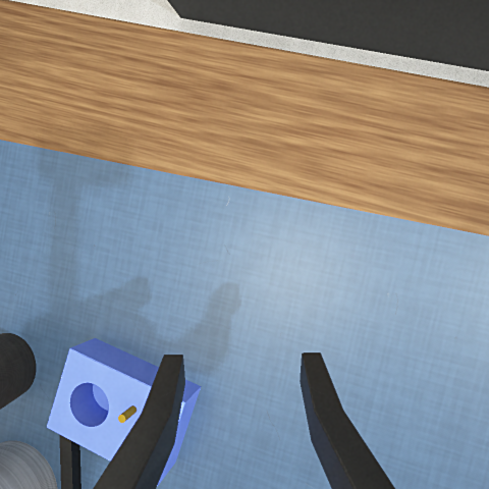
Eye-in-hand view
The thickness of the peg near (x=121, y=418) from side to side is 5 mm.
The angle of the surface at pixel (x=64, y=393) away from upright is 90 deg.
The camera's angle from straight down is 15 deg.
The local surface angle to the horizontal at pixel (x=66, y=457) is 2 deg.
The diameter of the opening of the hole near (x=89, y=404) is 26 mm.
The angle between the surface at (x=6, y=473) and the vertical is 5 deg.
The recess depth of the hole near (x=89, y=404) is 22 mm.
